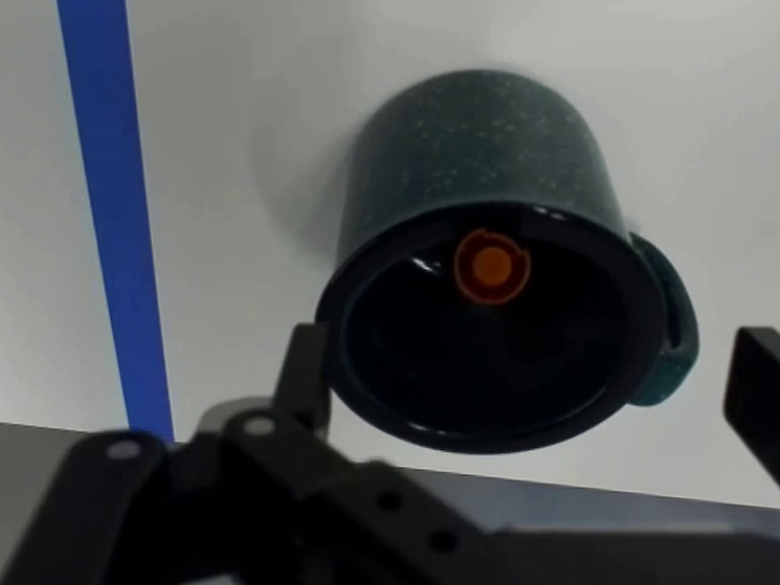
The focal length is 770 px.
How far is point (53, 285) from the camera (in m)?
0.34
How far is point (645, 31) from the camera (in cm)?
25.2
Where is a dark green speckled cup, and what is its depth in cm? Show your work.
Position in the image: (478, 379)
Opposite edges: (411, 88), (549, 443)
Size in the image = √((549 - 411)² + (443 - 88)²) = 381 px
Real size ≈ 12.6 cm
Depth = focal length · real size / size in the image = 770 · 12.6 / 381 = 25.5 cm
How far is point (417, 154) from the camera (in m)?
0.23
